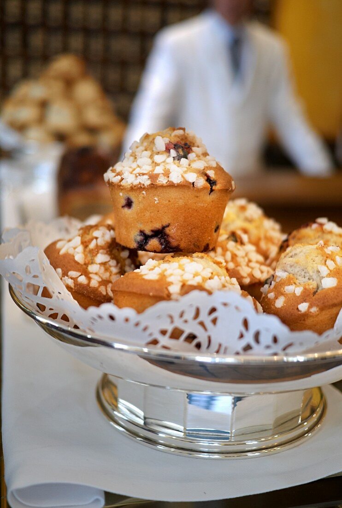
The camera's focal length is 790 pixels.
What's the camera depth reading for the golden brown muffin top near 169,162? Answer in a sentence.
The golden brown muffin top near 169,162 appears at a camera distance of 18.8 inches.

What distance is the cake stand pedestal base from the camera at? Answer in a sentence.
The camera's distance to the cake stand pedestal base comes out to 17.4 inches.

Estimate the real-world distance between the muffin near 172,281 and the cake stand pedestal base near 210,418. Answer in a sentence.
distance from the muffin near 172,281 to the cake stand pedestal base near 210,418 is roughly 3.2 inches

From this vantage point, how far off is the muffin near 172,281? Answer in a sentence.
From the lens, the muffin near 172,281 is about 17.0 inches away.

